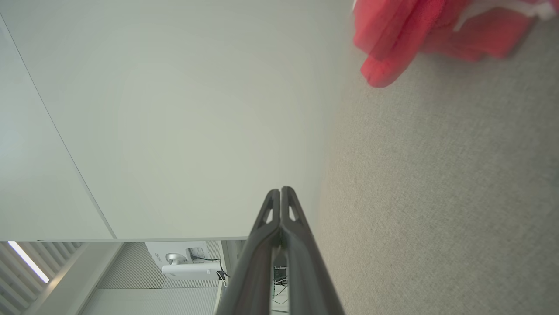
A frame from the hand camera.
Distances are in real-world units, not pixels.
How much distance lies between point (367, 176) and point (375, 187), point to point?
0.02 m
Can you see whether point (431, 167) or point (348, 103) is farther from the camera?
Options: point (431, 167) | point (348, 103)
point (348, 103)
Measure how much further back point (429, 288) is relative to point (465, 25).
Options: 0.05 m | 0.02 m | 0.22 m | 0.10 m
0.05 m
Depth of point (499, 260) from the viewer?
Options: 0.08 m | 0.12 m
0.12 m
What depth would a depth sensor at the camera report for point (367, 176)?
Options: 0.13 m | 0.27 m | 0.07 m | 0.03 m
0.27 m
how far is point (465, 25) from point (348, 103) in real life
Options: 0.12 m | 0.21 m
0.21 m
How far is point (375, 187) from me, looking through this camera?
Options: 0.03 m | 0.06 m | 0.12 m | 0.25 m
0.25 m
